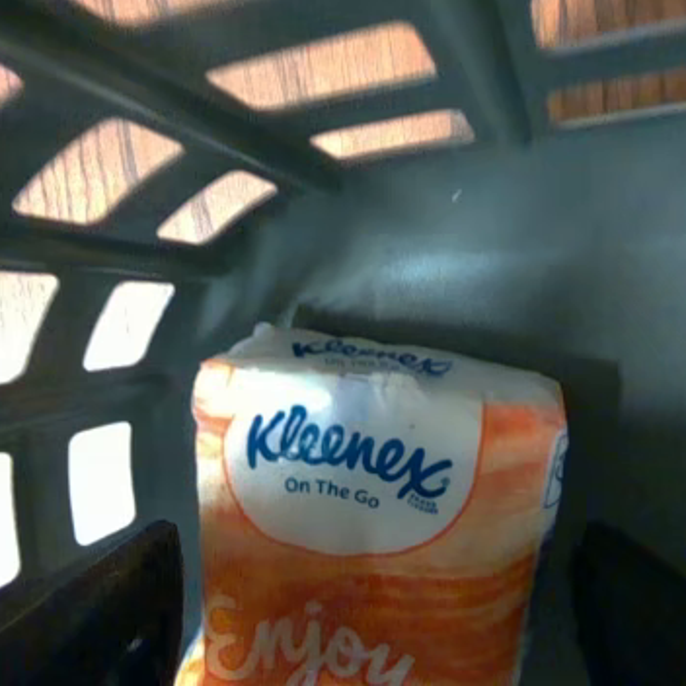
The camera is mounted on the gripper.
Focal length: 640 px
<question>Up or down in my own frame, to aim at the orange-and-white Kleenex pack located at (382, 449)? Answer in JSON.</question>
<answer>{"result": "up"}</answer>
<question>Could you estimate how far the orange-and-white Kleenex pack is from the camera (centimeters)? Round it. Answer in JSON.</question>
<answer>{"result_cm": 8}</answer>
